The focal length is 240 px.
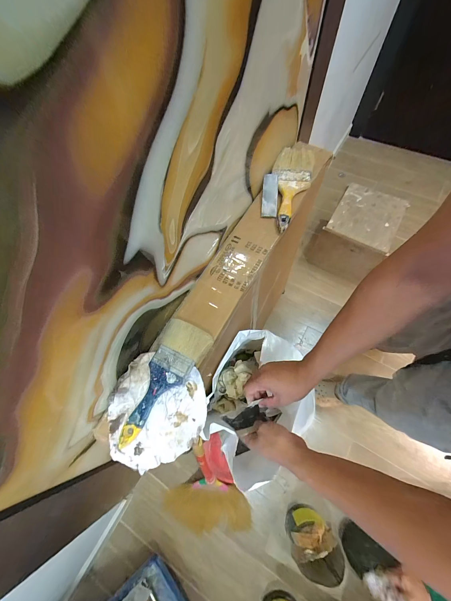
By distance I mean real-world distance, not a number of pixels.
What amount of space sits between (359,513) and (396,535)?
4.3 cm

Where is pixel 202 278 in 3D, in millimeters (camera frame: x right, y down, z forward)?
(-49, -46, 508)

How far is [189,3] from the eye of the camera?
0.251 metres

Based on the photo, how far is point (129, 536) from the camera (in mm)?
1048

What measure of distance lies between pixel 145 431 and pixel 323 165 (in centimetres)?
72.7

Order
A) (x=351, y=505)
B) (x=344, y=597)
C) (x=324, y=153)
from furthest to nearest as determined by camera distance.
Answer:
(x=344, y=597) → (x=324, y=153) → (x=351, y=505)

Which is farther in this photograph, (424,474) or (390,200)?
(390,200)

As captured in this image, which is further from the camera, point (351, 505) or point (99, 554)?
point (99, 554)

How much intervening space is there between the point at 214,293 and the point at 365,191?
1.238 meters

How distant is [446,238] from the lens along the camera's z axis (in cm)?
28.4

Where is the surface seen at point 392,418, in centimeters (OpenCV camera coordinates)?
(45.8, 32.4, 65.5)

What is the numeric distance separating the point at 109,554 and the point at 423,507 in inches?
52.11

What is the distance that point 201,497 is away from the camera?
3.491 ft

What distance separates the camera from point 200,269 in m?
0.504

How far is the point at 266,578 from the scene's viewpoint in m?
0.963

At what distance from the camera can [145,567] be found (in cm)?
86.8

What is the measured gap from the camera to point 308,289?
1.388 meters

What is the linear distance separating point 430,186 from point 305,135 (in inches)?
46.82

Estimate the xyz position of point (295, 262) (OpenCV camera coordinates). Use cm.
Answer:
(44.0, -23.8, 150.7)

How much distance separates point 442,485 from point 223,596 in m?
1.018

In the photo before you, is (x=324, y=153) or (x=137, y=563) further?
(x=137, y=563)

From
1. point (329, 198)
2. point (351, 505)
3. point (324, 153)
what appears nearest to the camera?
point (351, 505)

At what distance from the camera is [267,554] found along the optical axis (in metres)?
0.989
